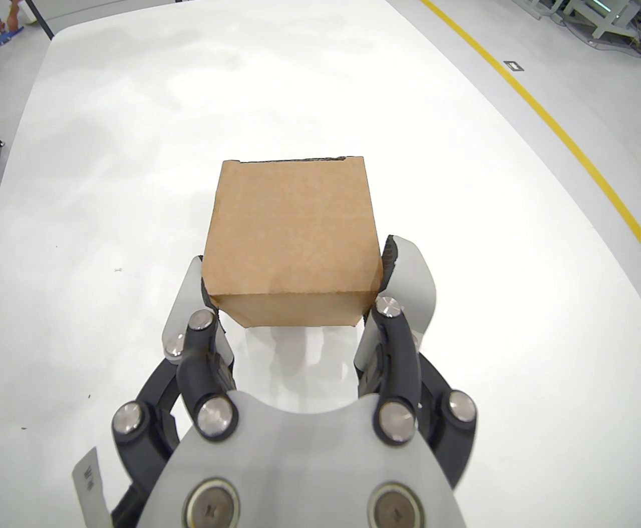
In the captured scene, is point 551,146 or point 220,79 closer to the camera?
point 220,79

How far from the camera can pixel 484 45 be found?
1622mm

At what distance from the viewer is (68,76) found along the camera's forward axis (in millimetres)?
299

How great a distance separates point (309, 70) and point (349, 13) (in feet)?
0.66

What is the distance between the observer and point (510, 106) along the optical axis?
1.34 metres

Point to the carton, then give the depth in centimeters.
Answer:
(290, 235), 11.1 centimeters

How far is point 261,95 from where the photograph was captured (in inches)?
11.53

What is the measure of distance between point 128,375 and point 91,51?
1.522ft

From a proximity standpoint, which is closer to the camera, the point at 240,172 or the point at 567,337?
the point at 240,172

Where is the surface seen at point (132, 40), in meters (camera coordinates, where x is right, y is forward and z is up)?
(-0.267, 0.336, 0.325)

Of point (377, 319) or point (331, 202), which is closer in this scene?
point (377, 319)

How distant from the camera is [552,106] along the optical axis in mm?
1376

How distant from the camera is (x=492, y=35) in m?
1.70

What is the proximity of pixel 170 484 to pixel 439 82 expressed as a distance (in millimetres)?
451

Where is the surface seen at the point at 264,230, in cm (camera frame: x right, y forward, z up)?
(-2.2, 11.2, 1.1)

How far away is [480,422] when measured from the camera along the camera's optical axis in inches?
6.37

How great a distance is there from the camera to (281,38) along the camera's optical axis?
349 mm

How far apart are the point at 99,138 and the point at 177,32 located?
9.34 inches
